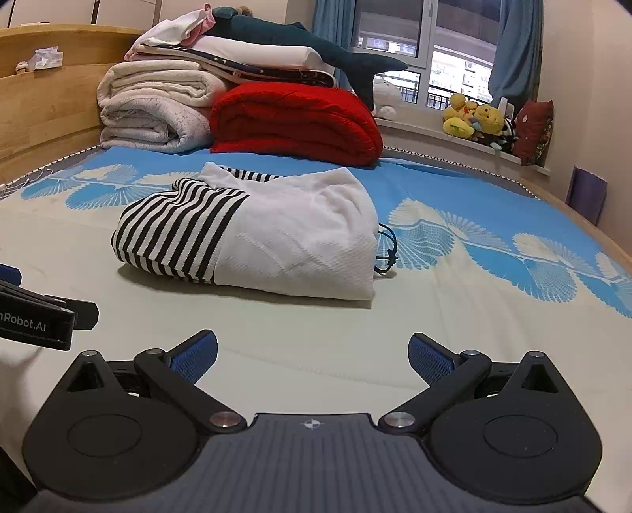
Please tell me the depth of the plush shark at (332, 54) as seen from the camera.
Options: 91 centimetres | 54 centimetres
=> 91 centimetres
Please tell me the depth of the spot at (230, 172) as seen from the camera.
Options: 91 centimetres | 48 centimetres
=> 48 centimetres
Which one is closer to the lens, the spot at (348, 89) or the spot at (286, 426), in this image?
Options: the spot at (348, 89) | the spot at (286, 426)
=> the spot at (286, 426)
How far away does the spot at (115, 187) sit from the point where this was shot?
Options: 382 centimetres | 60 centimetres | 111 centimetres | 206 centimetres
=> 60 centimetres
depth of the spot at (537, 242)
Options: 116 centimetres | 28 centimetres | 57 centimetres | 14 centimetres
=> 57 centimetres
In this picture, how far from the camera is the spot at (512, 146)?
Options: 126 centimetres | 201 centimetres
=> 126 centimetres
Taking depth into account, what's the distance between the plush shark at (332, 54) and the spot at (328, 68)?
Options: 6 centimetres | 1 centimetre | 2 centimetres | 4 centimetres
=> 6 centimetres
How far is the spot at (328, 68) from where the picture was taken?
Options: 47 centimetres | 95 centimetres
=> 95 centimetres
